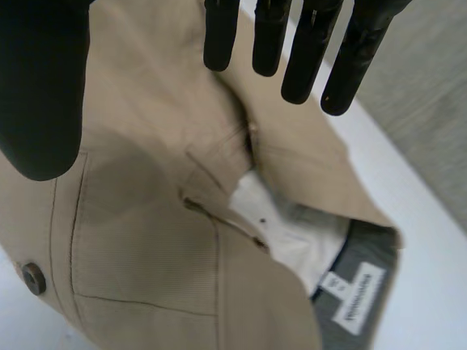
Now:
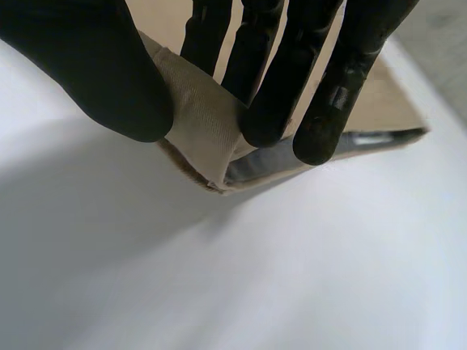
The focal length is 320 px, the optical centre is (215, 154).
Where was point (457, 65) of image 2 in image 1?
out of view
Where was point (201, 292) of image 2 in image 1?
out of view
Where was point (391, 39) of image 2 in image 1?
[447, 217]
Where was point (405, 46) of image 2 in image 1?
[464, 227]
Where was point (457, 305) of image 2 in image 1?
out of view
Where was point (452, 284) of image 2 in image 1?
out of view
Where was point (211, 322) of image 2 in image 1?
out of view
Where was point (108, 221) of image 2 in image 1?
out of view
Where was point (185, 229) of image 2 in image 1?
out of view
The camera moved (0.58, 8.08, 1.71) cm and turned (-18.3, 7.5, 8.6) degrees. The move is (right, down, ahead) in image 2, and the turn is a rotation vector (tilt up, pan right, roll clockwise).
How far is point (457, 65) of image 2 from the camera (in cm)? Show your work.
Match in image 1: out of view, so can't triangulate
Estimated depth: about 53.6 cm
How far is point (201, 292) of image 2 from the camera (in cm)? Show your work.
Match in image 1: out of view, so can't triangulate
Estimated depth: about 16.5 cm
